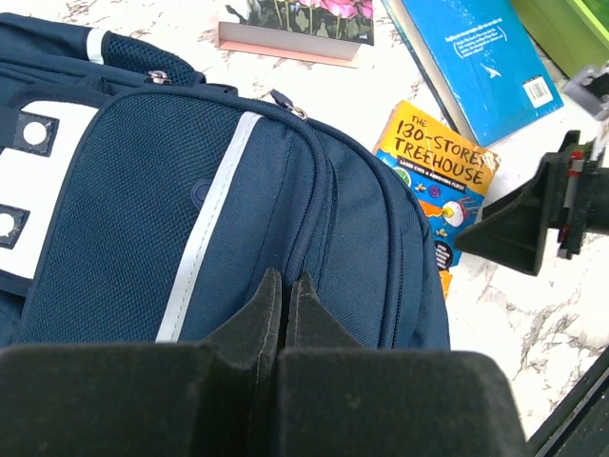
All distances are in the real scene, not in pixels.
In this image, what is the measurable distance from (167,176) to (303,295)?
9.1 centimetres

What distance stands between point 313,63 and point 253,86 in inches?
2.94

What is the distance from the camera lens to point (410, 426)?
3.0 centimetres

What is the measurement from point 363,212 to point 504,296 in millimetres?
333

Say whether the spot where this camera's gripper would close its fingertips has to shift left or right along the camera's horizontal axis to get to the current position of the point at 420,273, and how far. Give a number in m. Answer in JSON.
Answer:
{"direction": "right", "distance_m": 0.066}

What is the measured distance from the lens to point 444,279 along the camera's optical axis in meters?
0.38

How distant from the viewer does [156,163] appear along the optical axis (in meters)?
0.17

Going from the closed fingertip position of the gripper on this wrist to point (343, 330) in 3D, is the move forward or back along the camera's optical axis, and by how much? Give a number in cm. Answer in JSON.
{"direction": "back", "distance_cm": 6.2}

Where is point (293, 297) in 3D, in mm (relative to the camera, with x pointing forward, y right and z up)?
(115, -4, -20)

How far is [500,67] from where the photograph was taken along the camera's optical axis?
0.44 metres

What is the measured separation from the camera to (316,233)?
0.16 meters

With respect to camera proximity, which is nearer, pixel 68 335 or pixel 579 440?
pixel 68 335

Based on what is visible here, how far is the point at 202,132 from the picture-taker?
6.78 inches

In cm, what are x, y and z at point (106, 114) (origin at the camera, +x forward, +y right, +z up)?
(17.9, -9.7, 5.7)

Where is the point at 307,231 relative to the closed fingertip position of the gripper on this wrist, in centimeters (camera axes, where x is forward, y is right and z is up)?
(0.4, 0.7, 1.9)

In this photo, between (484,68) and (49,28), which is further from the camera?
(484,68)

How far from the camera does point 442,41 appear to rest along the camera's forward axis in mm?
428

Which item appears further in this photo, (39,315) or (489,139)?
(489,139)

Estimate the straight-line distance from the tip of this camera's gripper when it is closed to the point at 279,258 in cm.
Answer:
1.1

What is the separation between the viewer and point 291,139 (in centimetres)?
17.5

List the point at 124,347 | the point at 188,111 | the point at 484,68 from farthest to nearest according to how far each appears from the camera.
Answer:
the point at 484,68 → the point at 188,111 → the point at 124,347

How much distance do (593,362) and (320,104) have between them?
448 mm

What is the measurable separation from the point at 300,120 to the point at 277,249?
64mm

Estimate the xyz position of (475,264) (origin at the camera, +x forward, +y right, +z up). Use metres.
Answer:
(0.423, 0.192, -0.035)

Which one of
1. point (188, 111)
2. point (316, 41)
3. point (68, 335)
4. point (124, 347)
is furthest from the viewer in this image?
point (316, 41)

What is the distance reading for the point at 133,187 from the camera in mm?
165

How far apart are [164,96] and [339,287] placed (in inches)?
4.87
